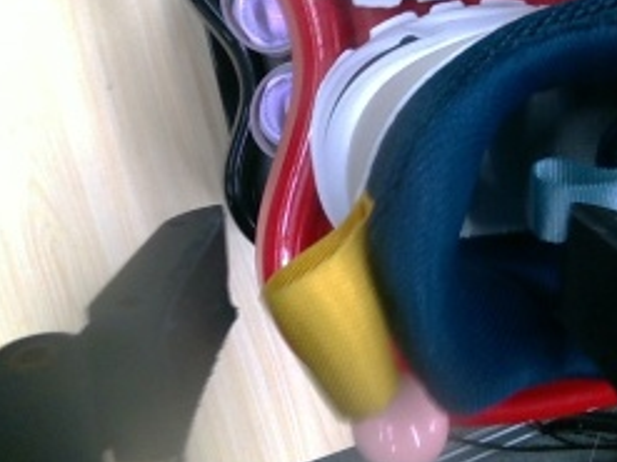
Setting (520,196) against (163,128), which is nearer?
(520,196)

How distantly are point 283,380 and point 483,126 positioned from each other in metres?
0.48

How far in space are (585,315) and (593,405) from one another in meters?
0.11

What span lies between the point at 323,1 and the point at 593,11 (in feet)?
0.31

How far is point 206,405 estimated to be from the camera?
0.52 meters

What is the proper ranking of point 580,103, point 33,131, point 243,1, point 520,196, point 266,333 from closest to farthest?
point 580,103
point 520,196
point 243,1
point 33,131
point 266,333

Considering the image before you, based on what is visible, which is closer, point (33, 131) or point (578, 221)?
point (578, 221)

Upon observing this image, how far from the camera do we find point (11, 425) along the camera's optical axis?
0.06 meters

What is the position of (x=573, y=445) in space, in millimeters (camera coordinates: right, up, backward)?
(709, -575, -1423)

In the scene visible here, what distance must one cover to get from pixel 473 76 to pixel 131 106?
41.9cm

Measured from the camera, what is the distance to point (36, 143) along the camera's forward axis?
0.45 m

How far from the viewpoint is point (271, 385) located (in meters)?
0.53

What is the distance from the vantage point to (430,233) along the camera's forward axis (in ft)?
0.25

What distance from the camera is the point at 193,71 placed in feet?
1.51

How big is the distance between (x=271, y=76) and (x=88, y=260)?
242mm

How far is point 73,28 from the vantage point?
1.439ft

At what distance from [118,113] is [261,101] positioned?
0.17m

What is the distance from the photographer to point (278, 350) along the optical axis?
526 mm

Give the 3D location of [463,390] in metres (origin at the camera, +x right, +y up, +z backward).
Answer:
(0.024, -0.025, -0.084)

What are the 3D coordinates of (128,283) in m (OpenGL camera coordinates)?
(-0.027, -0.008, -0.084)

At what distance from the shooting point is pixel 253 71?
365 mm

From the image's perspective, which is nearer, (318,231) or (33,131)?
(318,231)

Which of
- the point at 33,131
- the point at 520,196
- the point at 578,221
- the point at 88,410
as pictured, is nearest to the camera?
the point at 88,410
